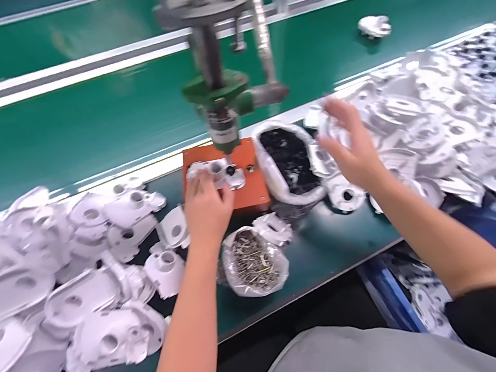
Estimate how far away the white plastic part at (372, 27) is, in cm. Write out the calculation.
Edge pixels: (357, 26), (391, 26)
True size ~ 11.1 cm
Size in pixels = 391 - 357 = 34 px
Focal length ~ 220 px
Depth = focal length * true size / size in pixels = 220 * 11.1 / 34 = 71.8 cm
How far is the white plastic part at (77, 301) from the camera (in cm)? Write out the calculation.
Edge pixels: (45, 319), (116, 278)
True size ~ 12.8 cm
Size in pixels = sqrt((116 - 45)**2 + (319 - 278)**2) = 82 px
Depth = focal length * true size / size in pixels = 220 * 12.8 / 82 = 34.3 cm
